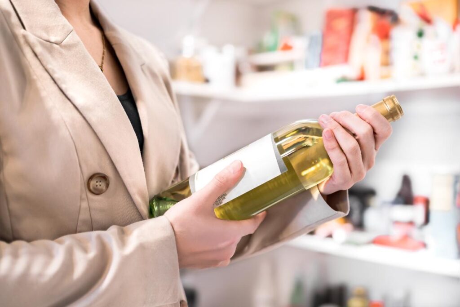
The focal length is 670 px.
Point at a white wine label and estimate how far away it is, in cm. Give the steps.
Pixel: (253, 164)
Endpoints: (192, 190), (279, 154)
Apparent size = √((279 - 192)² + (190 - 154)²) = 94 px
True size ≈ 10.5 cm
Distance = focal length × true size / apparent size = 670 × 10.5 / 94 = 74.8 cm
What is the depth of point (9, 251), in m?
0.69
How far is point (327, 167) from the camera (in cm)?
82.4
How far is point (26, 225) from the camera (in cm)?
74.6
